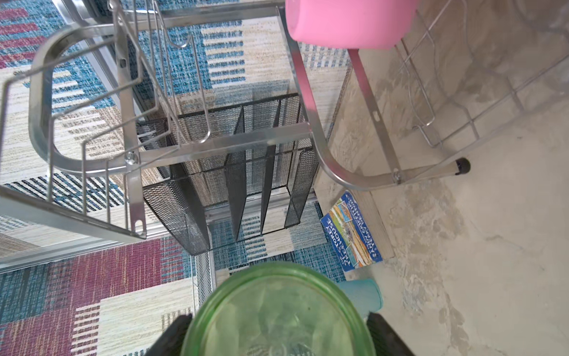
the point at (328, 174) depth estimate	25 cm
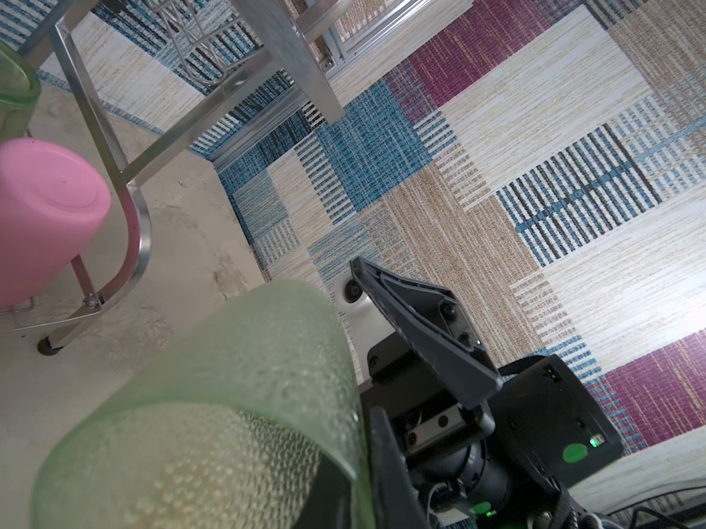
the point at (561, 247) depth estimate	54 cm
